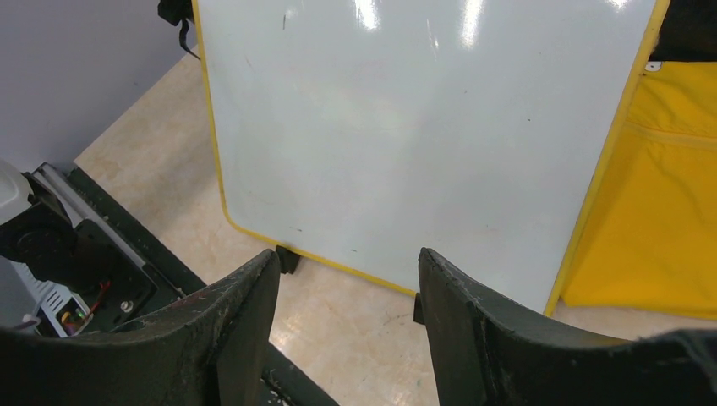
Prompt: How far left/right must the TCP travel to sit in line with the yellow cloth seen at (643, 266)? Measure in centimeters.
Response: 23.2cm right.

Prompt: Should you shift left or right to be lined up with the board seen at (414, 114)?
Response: Right.

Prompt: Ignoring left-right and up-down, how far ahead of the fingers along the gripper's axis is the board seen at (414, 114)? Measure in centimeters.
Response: 14.7cm.

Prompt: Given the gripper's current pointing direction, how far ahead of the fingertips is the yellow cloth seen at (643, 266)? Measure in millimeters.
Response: 68mm.

